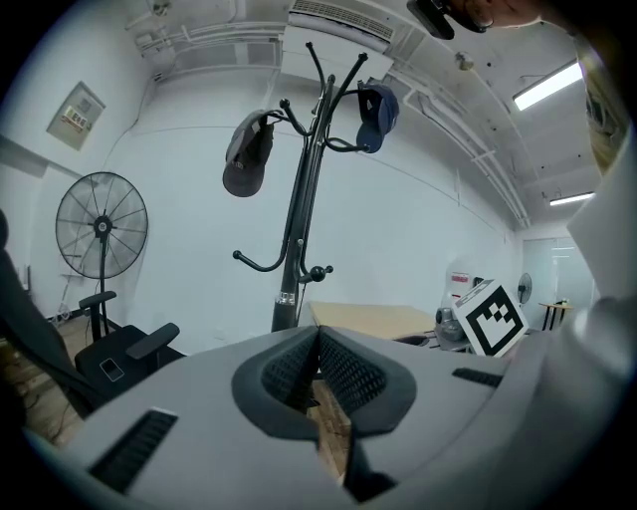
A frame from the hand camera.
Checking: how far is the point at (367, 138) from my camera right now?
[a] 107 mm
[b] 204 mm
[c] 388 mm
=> [c] 388 mm
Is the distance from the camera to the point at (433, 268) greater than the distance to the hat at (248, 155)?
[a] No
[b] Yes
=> [b] Yes
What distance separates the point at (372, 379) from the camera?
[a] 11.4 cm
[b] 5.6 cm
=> [b] 5.6 cm
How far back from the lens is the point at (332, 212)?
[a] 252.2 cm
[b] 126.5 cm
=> [b] 126.5 cm
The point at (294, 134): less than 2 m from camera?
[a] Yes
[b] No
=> [a] Yes
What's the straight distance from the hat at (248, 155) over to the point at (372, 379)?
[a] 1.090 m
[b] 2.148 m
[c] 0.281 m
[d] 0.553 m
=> [d] 0.553 m
